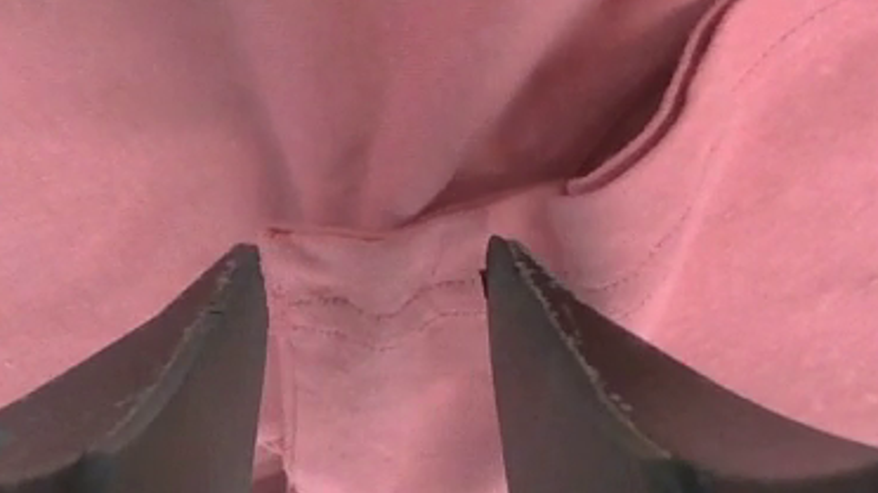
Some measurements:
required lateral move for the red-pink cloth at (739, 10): Right
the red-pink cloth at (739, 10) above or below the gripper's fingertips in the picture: Above
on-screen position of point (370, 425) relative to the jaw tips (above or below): Below
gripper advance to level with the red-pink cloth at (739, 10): 3.4 cm
